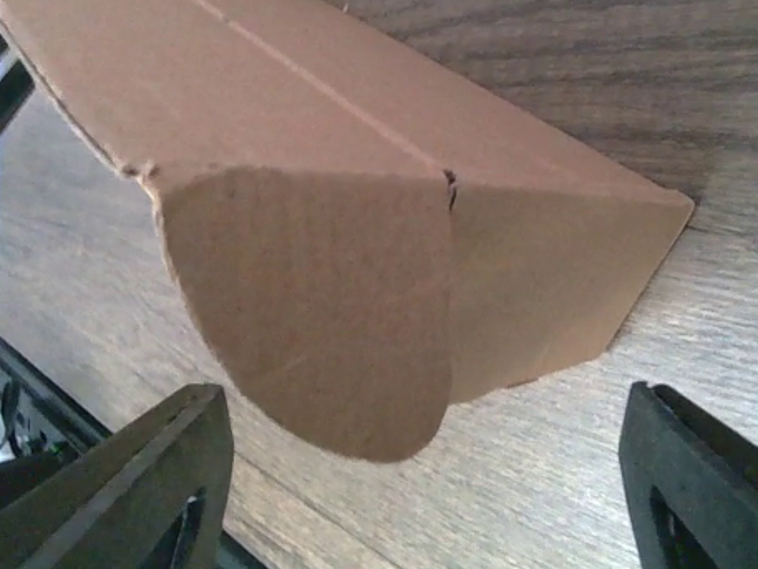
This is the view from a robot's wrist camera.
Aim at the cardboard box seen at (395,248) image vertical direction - up
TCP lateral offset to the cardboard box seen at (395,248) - 4mm left
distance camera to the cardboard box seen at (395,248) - 87mm
